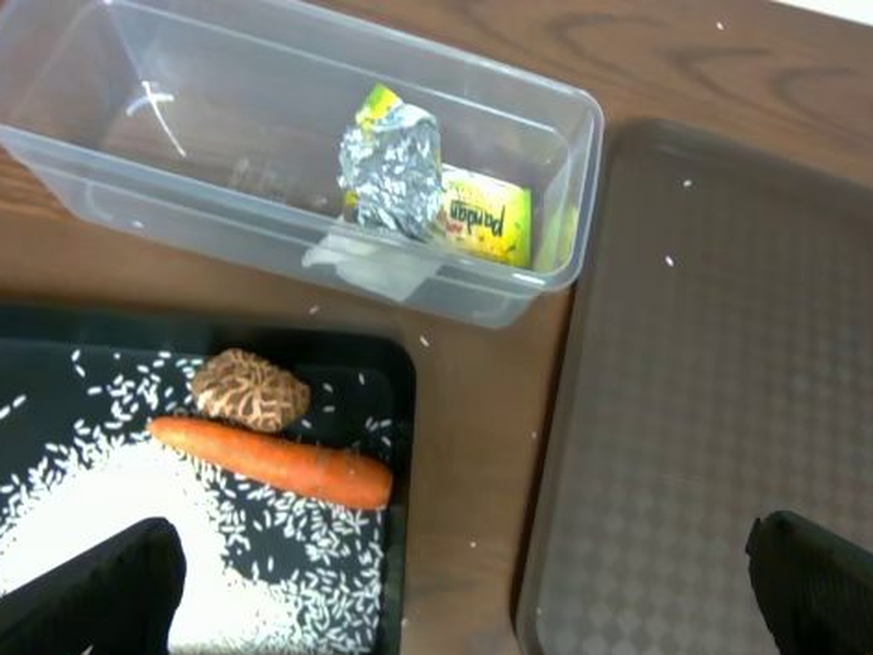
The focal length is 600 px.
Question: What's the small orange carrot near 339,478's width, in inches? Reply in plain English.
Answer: The estimated width of the small orange carrot near 339,478 is 1 inch.

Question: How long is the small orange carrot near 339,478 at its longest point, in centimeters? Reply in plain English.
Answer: At full length, the small orange carrot near 339,478 measures close to 14 centimeters.

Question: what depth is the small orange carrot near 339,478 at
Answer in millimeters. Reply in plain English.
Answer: The distance from the camera to the small orange carrot near 339,478 is 322 millimeters.

